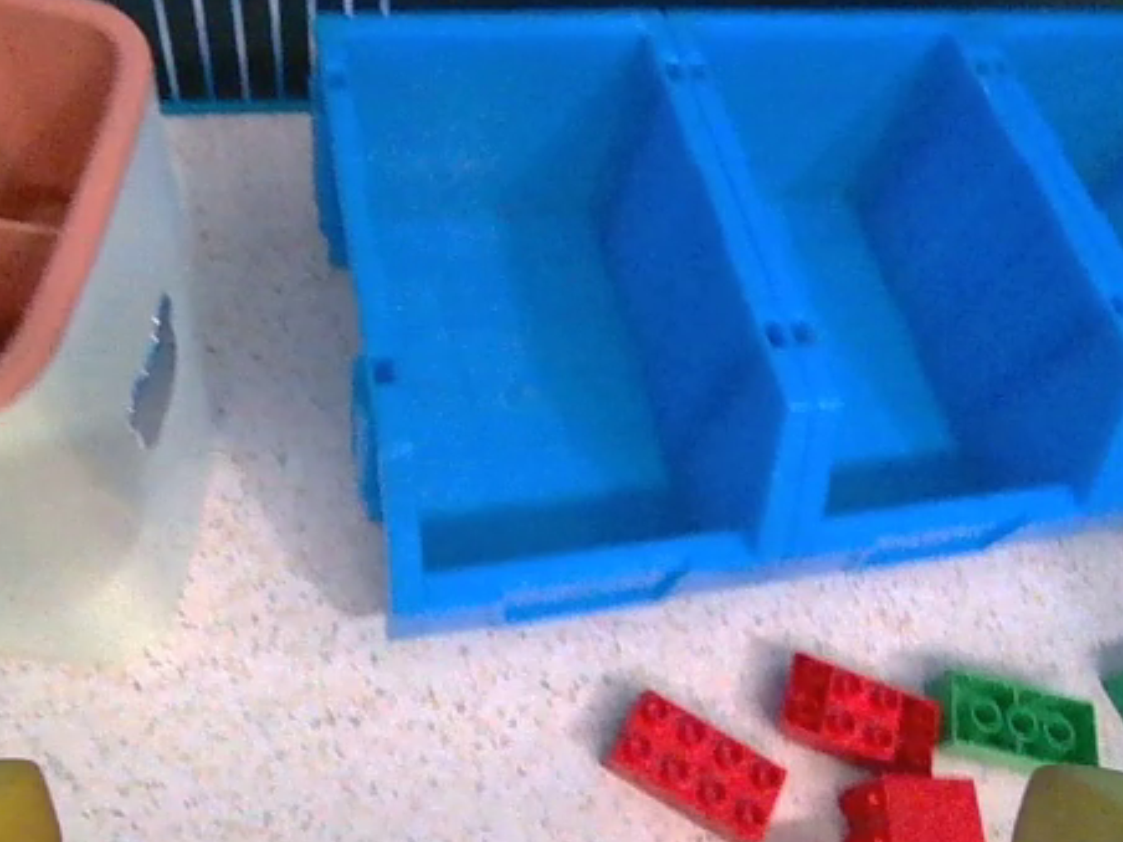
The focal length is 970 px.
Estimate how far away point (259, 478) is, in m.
0.415
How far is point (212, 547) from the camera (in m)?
0.398
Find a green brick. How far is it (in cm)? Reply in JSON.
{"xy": [1000, 721], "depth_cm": 39.0}
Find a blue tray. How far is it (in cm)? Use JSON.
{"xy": [741, 299], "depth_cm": 35.8}
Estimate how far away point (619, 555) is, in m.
0.360
